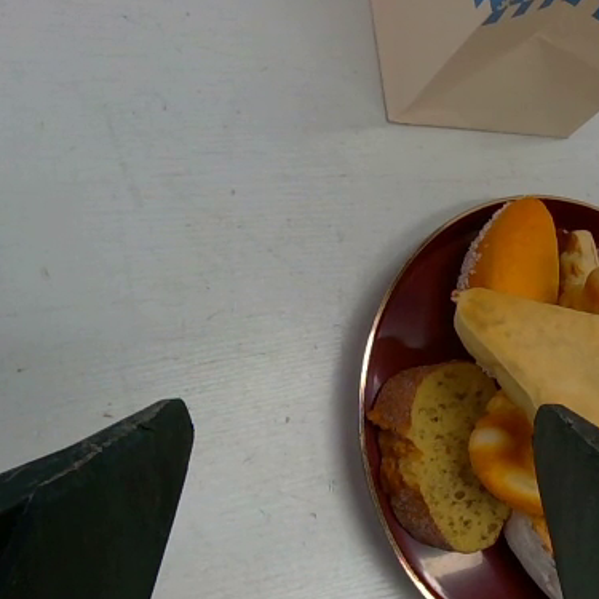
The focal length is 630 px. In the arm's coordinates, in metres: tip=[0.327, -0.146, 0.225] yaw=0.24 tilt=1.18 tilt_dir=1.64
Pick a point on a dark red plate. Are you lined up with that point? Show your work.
Dark red plate: pixel (393, 325)
Going straight down, the gripper lands at: (220, 470)
Error right in the image ≈ 0.095 m
Error up in the image ≈ 0.089 m
Image right, in the arm's axes = (cos(yaw), sin(yaw)) = (cos(0.24), sin(0.24)) = (0.971, 0.238)
Image up, in the arm's axes = (-sin(yaw), cos(yaw)) = (-0.238, 0.971)
Move = error right * image right + error up * image up = 0.095 * (0.971, 0.238) + 0.089 * (-0.238, 0.971) = (0.071, 0.109) m
Target = tip + move = (0.327, -0.146) + (0.071, 0.109) = (0.398, -0.037) m
Distance to move = sqrt(0.071^2 + 0.109^2) = 0.130 m
Lined up (within 0.02 m)? 0.130 >= 0.02, so no
